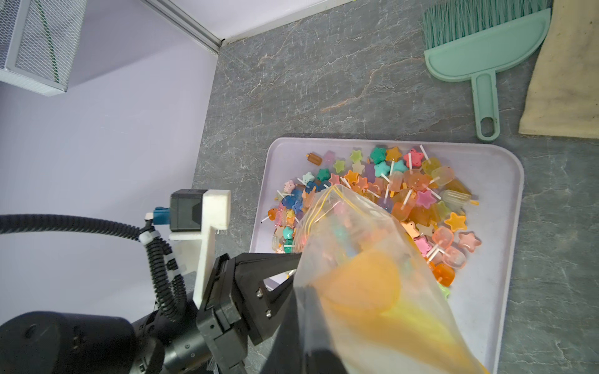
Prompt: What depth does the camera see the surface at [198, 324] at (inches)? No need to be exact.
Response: 6 inches

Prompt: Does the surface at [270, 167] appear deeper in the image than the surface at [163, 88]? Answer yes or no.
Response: No

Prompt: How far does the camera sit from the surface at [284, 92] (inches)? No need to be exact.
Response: 18 inches

